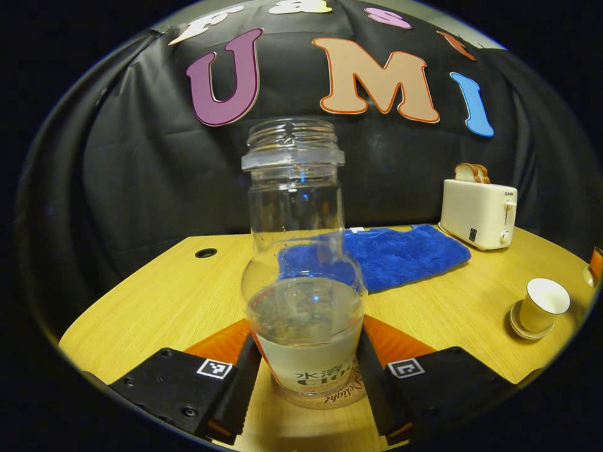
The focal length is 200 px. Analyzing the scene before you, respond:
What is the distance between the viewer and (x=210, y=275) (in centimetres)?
32.1

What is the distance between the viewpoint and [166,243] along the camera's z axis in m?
0.501

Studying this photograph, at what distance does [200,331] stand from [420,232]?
423 millimetres

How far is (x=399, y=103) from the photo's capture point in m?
0.377

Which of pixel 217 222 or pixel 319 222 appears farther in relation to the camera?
pixel 217 222

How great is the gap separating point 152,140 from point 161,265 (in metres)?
0.382

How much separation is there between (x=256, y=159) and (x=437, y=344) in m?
0.221

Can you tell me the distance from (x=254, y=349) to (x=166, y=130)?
0.582 m

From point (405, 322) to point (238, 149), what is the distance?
0.486m

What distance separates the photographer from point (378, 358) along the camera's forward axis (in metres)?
0.073

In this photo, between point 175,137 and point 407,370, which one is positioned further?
point 175,137

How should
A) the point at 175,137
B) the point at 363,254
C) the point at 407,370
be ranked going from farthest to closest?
the point at 175,137
the point at 363,254
the point at 407,370

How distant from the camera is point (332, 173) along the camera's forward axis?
0.248 feet

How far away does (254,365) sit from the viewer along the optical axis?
0.285 feet

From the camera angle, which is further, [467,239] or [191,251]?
[191,251]

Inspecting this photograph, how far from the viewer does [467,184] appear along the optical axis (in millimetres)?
333

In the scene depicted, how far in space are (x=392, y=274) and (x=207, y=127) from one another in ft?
1.724

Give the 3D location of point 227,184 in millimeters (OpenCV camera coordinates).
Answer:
(-181, -116, 459)

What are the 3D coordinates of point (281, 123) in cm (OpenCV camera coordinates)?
(-0.8, -4.5, 6.8)

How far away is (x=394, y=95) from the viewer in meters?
0.368

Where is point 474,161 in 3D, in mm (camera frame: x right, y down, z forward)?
(550, -245, 433)

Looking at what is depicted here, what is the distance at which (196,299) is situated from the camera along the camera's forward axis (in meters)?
0.248

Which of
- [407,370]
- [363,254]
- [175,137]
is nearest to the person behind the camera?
[407,370]
